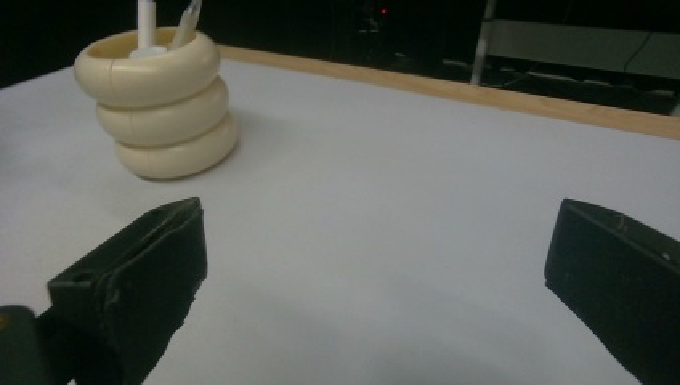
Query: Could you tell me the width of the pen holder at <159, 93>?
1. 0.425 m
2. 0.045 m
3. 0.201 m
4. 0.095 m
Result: 4
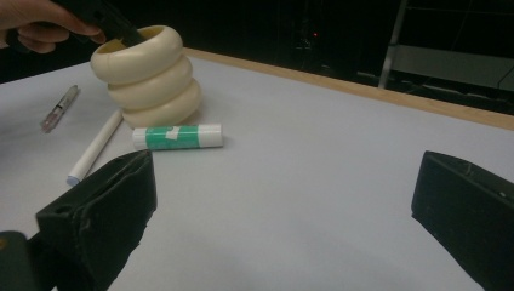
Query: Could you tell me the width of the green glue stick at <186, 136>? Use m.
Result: 0.024 m.
